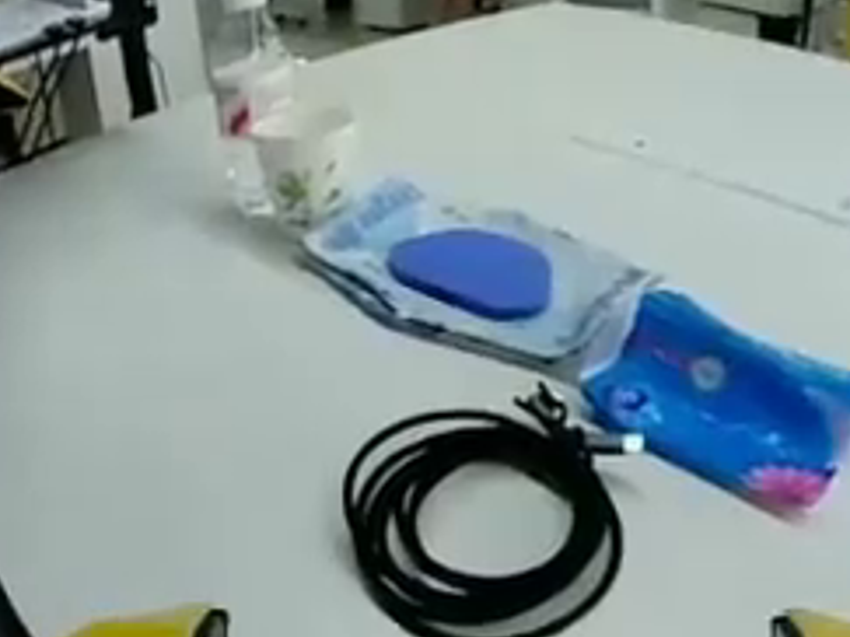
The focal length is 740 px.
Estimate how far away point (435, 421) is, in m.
0.35
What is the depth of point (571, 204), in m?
0.56
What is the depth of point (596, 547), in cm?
27.4
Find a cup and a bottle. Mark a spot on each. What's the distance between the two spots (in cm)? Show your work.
Cup: at (302, 145), depth ≈ 46.2 cm
Bottle: at (250, 61), depth ≈ 48.4 cm
Offset across the image ≈ 8.3 cm
Depth offset = 48.4 − 46.2 = 2.2 cm
Straight-line distance = √(offset across the image² + depth offset²) = √(8.3² + 2.2²) = 8.6 cm
